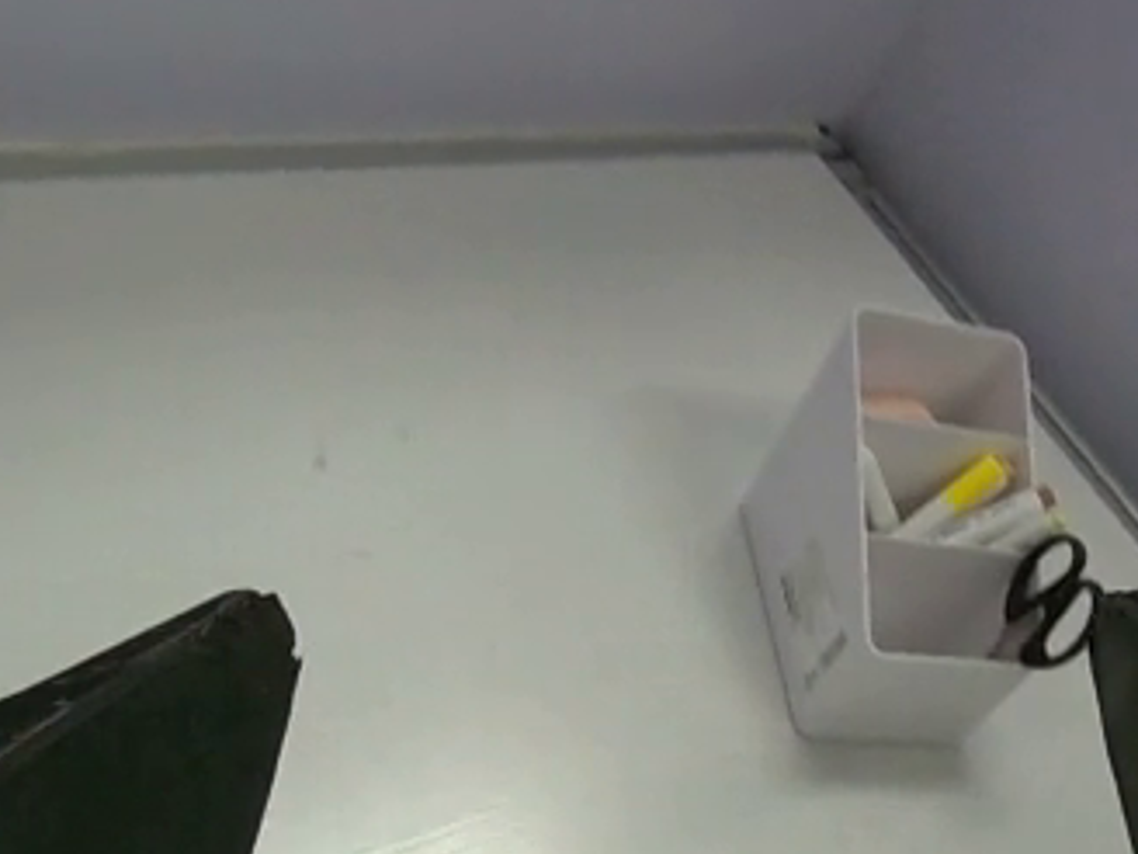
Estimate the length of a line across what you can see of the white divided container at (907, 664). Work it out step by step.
Actual size ≈ 19.3 cm
Opposite edges: (875, 737), (896, 317)
Size in pixels = √((896 − 875)² + (737 − 317)²) = 421 px
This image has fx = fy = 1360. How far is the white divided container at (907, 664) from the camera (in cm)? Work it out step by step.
Depth = focal length × actual size ÷ size in pixels = 1360 × 19.3 ÷ 421 = 62.3 cm
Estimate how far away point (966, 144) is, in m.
0.95
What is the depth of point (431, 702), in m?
0.55
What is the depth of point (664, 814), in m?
0.56
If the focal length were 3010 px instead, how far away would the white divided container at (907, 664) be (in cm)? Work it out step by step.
Depth = focal length × actual size ÷ size in pixels = 3010 × 19.3 ÷ 421 = 138.0 cm
